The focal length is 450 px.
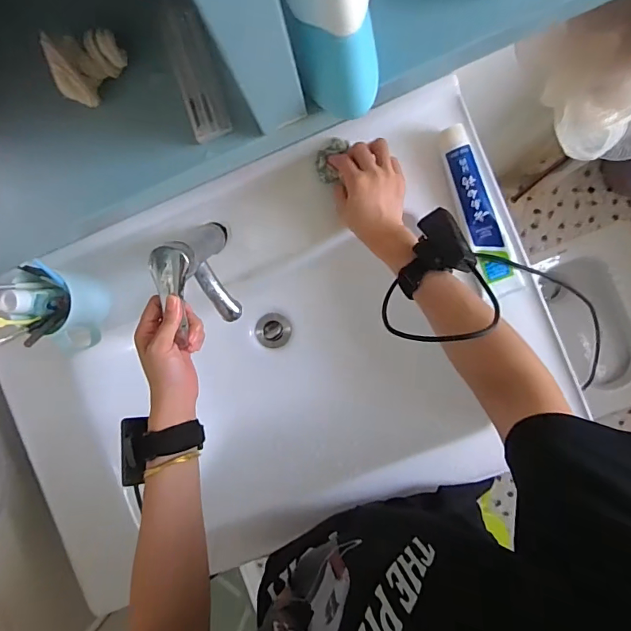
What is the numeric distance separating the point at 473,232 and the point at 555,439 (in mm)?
301

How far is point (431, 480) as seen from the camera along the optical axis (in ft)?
1.88

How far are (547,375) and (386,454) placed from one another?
284 mm

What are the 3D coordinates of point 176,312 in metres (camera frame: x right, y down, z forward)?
(-0.142, -0.003, 0.453)

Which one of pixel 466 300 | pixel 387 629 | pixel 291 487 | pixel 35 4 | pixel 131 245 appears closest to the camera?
pixel 35 4

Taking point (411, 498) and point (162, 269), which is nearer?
point (162, 269)

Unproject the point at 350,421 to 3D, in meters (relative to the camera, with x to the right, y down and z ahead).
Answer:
(0.051, 0.157, 0.661)

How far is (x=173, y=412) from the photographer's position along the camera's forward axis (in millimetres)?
448

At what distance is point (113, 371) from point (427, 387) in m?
0.45

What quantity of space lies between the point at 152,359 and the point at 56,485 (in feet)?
1.06

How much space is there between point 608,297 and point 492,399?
1.18 m

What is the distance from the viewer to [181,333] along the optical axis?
1.565ft

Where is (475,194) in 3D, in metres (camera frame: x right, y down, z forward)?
(0.190, -0.144, 0.542)

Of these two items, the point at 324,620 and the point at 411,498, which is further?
the point at 411,498

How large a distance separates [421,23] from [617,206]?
57.06 inches

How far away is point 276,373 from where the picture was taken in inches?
28.83

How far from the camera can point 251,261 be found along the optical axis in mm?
600

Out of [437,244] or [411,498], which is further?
[411,498]

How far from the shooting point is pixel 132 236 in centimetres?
58.3

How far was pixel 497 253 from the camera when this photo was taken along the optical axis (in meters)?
0.56

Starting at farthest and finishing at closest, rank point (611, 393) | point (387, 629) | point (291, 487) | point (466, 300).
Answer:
point (611, 393) > point (291, 487) > point (466, 300) > point (387, 629)

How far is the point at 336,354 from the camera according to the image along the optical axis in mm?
706

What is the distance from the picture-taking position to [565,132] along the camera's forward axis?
0.33m
